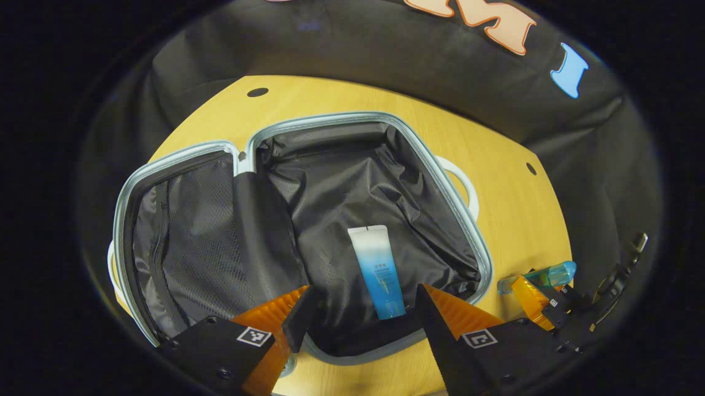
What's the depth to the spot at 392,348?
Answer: 0.114 metres
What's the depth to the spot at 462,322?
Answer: 0.071 metres
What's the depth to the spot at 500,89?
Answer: 0.363 metres
